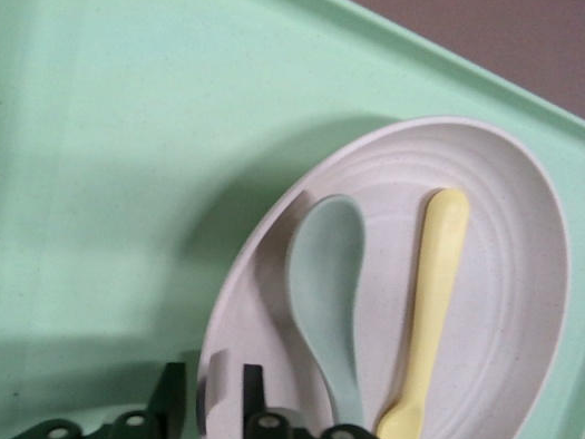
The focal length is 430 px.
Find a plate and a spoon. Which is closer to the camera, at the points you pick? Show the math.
Plate: at (508, 304), depth ≈ 22.7 cm
Spoon: at (324, 255), depth ≈ 15.0 cm
Compare the depths: 15.0 < 22.7
Answer: spoon
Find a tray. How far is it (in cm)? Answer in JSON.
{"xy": [149, 105], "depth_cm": 14.2}
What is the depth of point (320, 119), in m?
0.169
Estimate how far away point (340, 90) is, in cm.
17.0
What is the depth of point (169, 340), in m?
0.162
